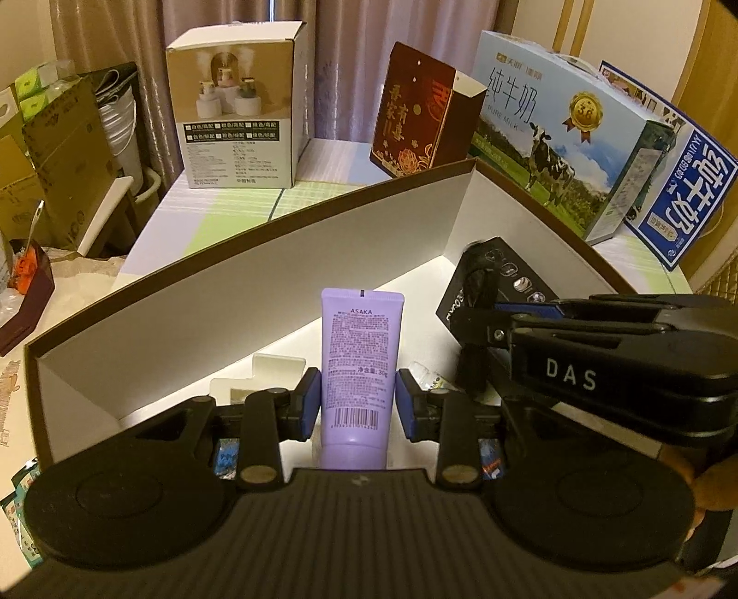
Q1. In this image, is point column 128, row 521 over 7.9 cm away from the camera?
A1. no

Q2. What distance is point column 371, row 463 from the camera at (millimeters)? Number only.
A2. 137

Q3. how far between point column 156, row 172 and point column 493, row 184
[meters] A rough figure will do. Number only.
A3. 1.47

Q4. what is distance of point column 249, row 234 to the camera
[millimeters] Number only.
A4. 177

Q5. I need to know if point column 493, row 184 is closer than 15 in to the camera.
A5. yes

